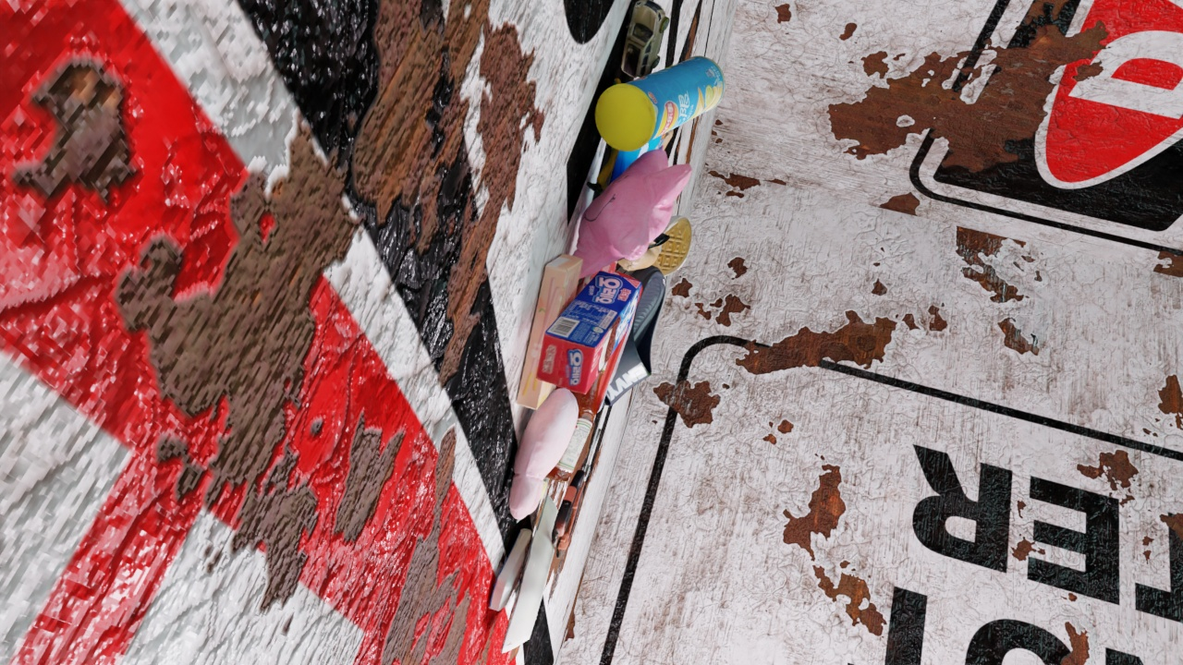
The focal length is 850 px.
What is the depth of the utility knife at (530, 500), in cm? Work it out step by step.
Opposite edges: (519, 475), (519, 520)
Actual size parallel to the image plane ≈ 6.2 cm
Apparent size = 520 - 475 = 45 px
Depth = focal length × actual size / apparent size = 850 × 6.2 / 45 = 117.1 cm
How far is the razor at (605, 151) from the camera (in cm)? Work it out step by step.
Opposite edges: (619, 78), (590, 188)
Actual size parallel to the image plane ≈ 13.2 cm
Apparent size = √((619 - 590)² + (188 - 78)²) = 114 px
Depth = focal length × actual size / apparent size = 850 × 13.2 / 114 = 98.4 cm
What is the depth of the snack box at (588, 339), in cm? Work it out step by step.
Opposite edges: (623, 275), (552, 384)
Actual size parallel to the image plane ≈ 14.0 cm
Apparent size = √((623 - 552)² + (384 - 275)²) = 130 px
Depth = focal length × actual size / apparent size = 850 × 14.0 / 130 = 91.5 cm
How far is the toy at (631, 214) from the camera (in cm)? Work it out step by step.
Opposite edges: (680, 164), (579, 277)
Actual size parallel to the image plane ≈ 17.2 cm
Apparent size = √((680 - 579)² + (277 - 164)²) = 152 px
Depth = focal length × actual size / apparent size = 850 × 17.2 / 152 = 96.2 cm
